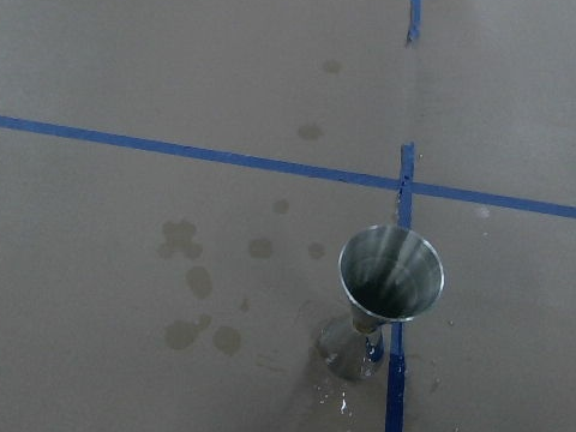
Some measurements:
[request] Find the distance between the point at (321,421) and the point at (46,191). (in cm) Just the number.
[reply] 24.4
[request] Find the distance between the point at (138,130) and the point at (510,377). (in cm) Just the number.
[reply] 31.7
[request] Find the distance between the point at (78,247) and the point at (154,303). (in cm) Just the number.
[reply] 6.5
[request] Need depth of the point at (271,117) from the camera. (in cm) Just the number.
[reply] 44.2
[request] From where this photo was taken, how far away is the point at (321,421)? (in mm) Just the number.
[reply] 339
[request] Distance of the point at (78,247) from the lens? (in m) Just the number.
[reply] 0.379
